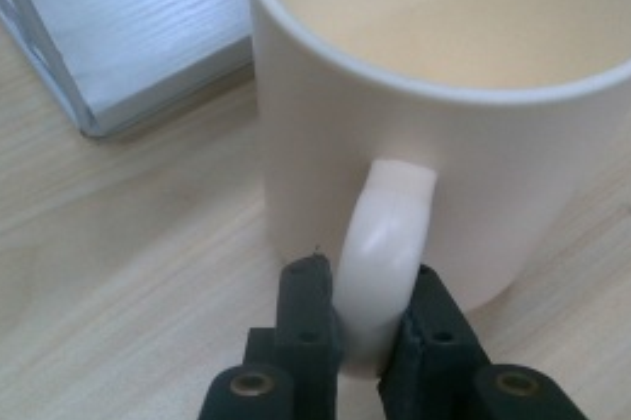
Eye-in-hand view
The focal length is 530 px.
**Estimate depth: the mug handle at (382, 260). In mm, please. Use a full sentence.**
The mug handle at (382, 260) lies at roughly 83 mm from the camera.

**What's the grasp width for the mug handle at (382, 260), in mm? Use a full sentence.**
The estimated width of the mug handle at (382, 260) is 12 mm.

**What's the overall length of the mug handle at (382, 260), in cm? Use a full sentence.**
The physical length of the mug handle at (382, 260) comes to roughly 4 cm.

